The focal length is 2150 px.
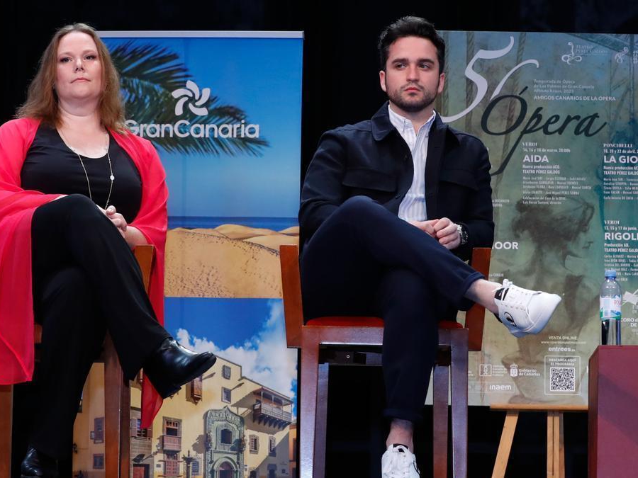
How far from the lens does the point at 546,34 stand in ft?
27.5

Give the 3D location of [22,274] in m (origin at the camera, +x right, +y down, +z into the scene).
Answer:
(-0.77, 0.09, 5.60)

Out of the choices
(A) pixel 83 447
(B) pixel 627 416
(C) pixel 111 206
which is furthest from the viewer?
(A) pixel 83 447

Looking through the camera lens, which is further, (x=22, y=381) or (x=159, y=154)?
(x=159, y=154)

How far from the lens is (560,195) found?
823 cm

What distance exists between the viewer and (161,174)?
6.56m

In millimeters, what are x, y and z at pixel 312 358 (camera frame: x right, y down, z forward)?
(-18, 316, 5660)

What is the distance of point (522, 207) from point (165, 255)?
54.7 inches

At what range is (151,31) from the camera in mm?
8191

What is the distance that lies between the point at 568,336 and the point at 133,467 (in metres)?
1.74

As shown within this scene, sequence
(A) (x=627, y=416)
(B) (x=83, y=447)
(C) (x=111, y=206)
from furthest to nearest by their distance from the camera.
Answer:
(B) (x=83, y=447) → (C) (x=111, y=206) → (A) (x=627, y=416)

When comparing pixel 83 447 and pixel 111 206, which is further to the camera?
pixel 83 447

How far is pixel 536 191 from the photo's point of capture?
27.0 feet

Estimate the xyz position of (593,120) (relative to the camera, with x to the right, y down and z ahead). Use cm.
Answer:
(106, -46, 828)

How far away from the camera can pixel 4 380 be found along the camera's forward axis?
555cm

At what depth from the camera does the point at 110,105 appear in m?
6.70

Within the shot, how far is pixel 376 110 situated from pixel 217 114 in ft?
2.86

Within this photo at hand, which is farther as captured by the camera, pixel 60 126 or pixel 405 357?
pixel 60 126

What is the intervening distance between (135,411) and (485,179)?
1.82 metres

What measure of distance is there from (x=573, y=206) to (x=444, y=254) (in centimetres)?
304

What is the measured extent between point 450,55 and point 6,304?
3175 mm

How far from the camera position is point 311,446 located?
17.8 feet

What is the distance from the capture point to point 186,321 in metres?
7.84
